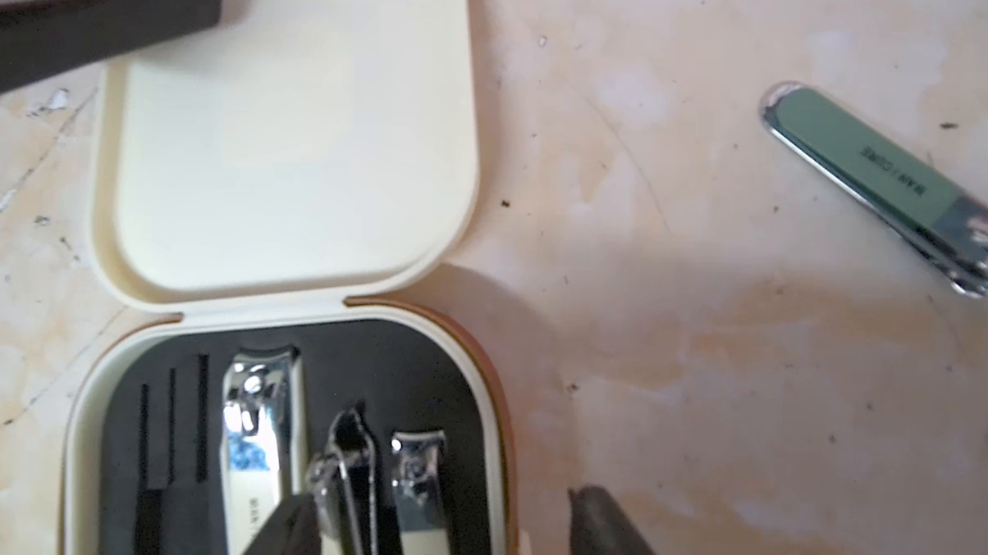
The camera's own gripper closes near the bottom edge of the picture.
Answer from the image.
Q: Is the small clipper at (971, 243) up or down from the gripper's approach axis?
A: Up
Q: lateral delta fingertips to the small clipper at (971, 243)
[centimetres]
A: 11.0 cm right
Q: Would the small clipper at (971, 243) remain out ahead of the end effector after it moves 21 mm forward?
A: Yes
